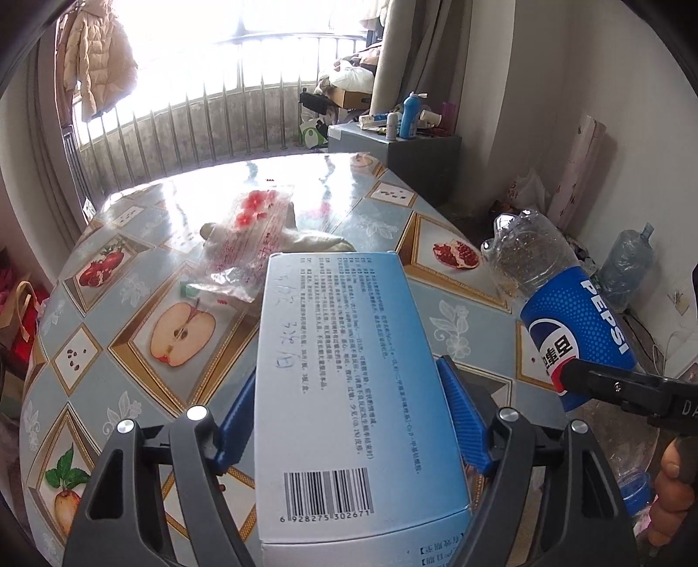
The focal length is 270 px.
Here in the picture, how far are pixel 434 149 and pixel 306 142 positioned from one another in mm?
1303

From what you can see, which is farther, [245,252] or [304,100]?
[304,100]

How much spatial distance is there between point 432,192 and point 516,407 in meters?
1.22

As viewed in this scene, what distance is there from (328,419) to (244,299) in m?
0.16

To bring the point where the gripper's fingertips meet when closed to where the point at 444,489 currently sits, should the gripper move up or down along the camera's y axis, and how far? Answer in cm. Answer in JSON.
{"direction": "down", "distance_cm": 1.8}

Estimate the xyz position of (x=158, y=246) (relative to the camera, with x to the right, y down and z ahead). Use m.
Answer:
(-0.245, -0.061, 0.277)

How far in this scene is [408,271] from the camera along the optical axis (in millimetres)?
262

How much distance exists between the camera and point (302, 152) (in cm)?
186.9

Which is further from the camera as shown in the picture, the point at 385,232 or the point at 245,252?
the point at 385,232

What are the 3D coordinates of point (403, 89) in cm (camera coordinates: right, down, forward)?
(27.7, -104.6, 105.7)

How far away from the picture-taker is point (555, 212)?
1121mm

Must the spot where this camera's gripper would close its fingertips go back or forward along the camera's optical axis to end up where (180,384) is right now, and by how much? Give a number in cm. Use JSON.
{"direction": "forward", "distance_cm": 3.5}

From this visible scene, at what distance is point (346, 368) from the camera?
0.08 m

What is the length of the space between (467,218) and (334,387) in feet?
4.57

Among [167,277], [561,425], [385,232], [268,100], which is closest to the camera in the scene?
[561,425]

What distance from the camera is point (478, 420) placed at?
6.8cm

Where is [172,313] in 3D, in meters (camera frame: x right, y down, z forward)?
(-0.163, 0.017, 0.210)

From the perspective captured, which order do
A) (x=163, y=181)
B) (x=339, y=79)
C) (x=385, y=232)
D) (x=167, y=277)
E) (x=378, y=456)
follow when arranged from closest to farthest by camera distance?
1. (x=378, y=456)
2. (x=167, y=277)
3. (x=385, y=232)
4. (x=163, y=181)
5. (x=339, y=79)

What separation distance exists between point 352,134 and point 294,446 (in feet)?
3.58

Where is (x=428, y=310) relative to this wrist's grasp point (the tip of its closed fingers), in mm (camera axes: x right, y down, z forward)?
(70, -21, 98)

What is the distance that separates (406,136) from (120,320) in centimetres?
102.9

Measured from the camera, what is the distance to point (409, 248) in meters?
0.29

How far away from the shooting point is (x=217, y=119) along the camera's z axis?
5.111 feet

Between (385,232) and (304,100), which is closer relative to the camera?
(385,232)

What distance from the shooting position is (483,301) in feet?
0.79

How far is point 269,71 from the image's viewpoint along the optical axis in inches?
56.98

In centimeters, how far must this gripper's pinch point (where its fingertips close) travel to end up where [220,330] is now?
12.8
